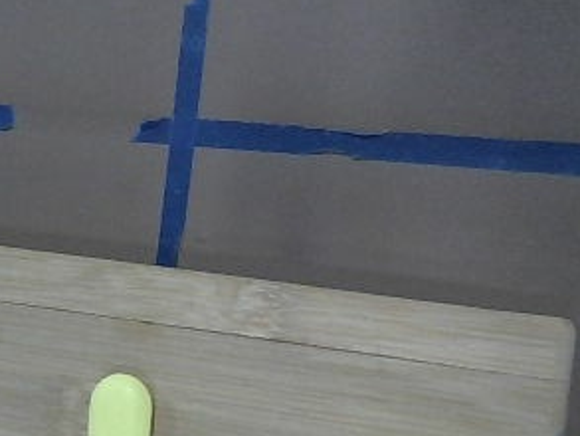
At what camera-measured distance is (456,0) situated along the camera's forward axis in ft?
0.997

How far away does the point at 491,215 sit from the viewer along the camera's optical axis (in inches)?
11.61

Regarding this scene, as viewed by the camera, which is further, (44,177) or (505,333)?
(44,177)

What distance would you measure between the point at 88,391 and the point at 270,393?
6.7 cm

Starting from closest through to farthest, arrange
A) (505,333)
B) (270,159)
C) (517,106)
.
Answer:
(505,333), (517,106), (270,159)

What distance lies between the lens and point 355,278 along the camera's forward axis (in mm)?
307

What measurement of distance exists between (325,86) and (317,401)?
0.349 ft

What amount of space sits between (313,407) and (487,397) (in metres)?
0.055

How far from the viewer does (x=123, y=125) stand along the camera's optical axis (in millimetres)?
338

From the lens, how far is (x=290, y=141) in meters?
0.318

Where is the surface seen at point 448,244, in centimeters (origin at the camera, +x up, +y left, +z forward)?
(-0.9, -5.1, 29.8)

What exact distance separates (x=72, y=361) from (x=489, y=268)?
146mm

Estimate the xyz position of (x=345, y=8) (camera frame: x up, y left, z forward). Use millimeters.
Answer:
(70, -19, 315)

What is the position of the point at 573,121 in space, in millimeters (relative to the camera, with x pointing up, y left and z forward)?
(30, -88, 290)

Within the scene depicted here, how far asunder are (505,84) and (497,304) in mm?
70

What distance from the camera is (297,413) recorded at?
11.42 inches

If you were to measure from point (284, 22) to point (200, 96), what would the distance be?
0.039 meters

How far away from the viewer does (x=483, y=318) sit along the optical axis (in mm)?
278

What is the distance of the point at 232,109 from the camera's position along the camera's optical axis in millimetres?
325

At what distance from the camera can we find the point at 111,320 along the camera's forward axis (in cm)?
31.4

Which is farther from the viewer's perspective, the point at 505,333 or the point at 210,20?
the point at 210,20

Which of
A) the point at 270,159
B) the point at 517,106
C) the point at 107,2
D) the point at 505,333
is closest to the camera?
the point at 505,333
